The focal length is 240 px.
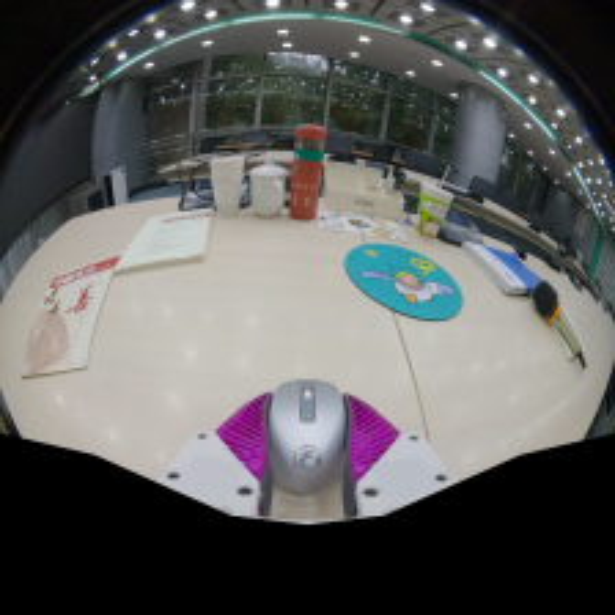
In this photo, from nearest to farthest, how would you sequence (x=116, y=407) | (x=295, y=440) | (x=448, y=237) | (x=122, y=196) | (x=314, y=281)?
(x=295, y=440) → (x=116, y=407) → (x=314, y=281) → (x=448, y=237) → (x=122, y=196)

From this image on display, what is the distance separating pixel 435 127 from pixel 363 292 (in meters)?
6.260

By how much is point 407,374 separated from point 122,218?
82.6 centimetres

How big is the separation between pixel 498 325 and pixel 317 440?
1.266 feet

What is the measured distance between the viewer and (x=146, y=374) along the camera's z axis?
200mm

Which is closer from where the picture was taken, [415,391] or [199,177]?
[415,391]

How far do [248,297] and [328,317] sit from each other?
105 mm

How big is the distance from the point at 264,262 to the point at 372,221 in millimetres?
342

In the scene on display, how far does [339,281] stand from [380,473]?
299mm

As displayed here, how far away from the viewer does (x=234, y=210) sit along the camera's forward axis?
513 mm

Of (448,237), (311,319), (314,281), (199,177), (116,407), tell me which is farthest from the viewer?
(199,177)

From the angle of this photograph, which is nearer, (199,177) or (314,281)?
(314,281)

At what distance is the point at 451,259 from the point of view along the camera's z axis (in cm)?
47.7

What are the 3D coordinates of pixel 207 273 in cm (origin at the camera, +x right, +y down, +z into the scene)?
(-15.3, -5.1, 34.1)

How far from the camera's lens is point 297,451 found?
0.109m

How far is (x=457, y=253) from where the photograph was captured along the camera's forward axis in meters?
0.513

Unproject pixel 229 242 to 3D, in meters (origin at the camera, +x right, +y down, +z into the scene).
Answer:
(-0.146, -0.118, 0.419)

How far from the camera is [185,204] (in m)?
0.537

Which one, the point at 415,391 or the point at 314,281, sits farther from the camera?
the point at 314,281

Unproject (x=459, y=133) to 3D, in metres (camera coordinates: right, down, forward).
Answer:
(2.648, -3.024, 2.620)

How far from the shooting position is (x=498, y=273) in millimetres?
420

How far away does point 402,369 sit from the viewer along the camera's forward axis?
24.1 cm

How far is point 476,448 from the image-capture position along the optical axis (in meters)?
0.163
